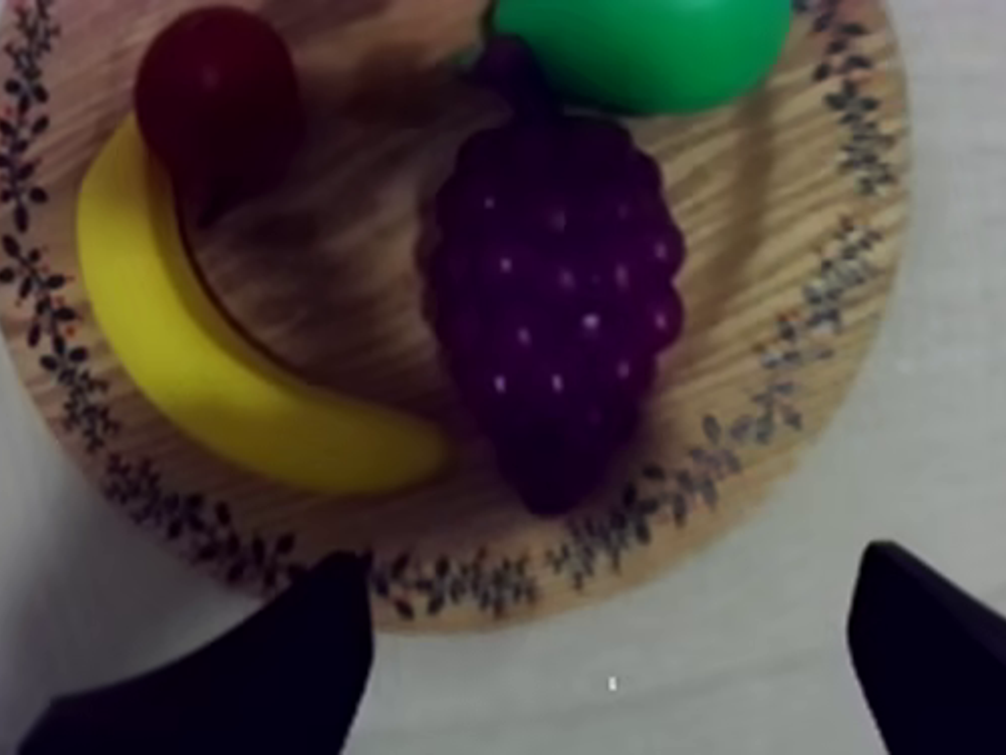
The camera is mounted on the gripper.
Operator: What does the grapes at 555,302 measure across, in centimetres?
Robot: About 7.2 cm.
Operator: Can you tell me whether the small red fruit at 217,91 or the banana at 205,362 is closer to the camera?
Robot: The small red fruit.
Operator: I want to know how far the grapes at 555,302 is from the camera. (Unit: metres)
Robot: About 0.203 m.
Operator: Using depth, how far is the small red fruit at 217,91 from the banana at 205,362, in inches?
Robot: About 3.2 in.
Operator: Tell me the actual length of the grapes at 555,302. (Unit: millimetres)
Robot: About 105 mm.
